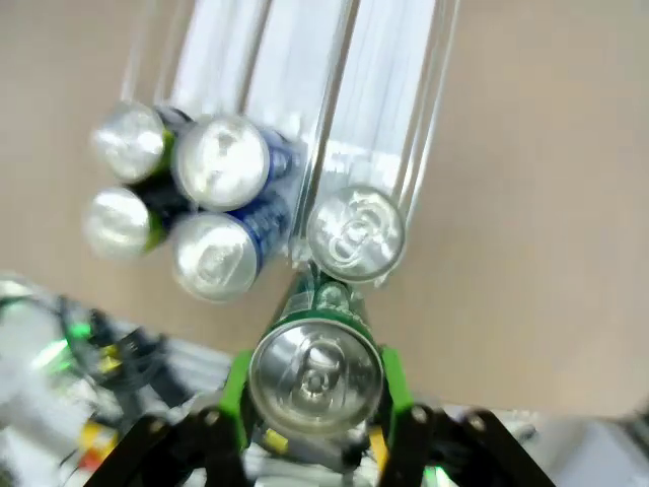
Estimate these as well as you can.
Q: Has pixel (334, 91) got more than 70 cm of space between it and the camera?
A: No.
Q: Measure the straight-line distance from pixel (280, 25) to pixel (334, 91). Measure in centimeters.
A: 7.9 cm.
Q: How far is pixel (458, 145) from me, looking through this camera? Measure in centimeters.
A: 30.6 cm.
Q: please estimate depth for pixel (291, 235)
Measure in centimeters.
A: 33.3 cm.
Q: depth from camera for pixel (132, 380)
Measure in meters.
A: 0.536 m.
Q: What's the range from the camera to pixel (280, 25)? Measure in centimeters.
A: 28.2 cm.
